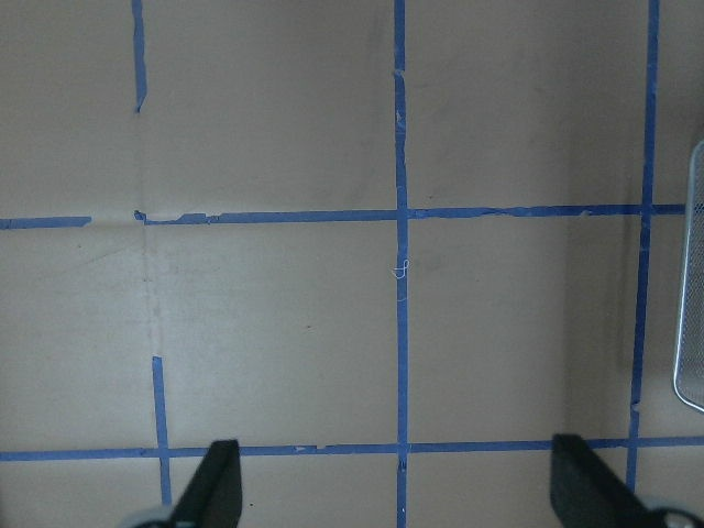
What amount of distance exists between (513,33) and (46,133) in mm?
452

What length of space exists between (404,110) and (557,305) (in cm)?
24.4

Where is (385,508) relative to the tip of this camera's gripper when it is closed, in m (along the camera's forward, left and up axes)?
(0.373, -0.018, -0.200)

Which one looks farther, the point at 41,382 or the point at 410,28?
the point at 41,382

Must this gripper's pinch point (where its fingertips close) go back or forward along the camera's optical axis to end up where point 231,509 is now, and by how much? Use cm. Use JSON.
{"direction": "back", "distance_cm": 2.5}

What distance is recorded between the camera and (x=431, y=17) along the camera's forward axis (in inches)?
18.61

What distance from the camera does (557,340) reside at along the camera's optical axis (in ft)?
1.679

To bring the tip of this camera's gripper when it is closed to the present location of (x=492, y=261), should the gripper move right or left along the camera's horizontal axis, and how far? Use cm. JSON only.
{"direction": "right", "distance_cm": 12.1}

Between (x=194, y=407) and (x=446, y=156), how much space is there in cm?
35.6

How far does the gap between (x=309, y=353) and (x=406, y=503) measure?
0.190 meters

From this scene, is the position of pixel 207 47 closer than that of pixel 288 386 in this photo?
Yes

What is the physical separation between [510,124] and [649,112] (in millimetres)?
134

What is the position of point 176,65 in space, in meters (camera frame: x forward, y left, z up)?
(0.476, 0.170, 0.184)

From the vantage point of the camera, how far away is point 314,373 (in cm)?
51.4

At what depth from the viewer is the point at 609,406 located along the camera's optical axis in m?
0.521

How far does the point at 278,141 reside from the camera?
48.6 cm

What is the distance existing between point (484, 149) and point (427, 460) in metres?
0.320

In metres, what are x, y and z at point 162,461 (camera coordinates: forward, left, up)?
(0.524, 0.203, -0.207)

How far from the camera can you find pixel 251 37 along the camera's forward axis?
47.4cm

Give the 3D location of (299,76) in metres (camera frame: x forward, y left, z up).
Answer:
(0.478, 0.055, 0.174)

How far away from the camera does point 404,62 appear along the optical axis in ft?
1.567

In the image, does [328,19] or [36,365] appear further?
[36,365]

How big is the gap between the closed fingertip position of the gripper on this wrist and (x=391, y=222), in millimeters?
351

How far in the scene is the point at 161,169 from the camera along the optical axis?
48.8 centimetres

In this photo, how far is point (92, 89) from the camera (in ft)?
1.569
